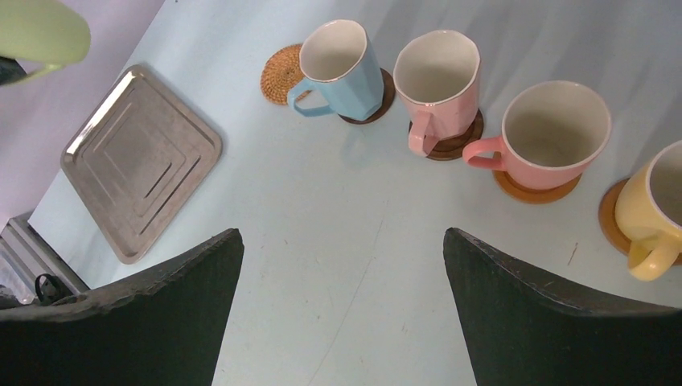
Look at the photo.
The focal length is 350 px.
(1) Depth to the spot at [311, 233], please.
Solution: 46.4 centimetres
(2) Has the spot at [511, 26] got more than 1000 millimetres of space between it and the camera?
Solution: nope
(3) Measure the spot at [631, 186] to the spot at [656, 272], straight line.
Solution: 7.4 centimetres
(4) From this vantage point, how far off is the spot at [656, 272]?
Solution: 25.1 centimetres
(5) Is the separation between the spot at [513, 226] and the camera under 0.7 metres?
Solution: yep
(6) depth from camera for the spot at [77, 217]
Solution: 64.4 centimetres
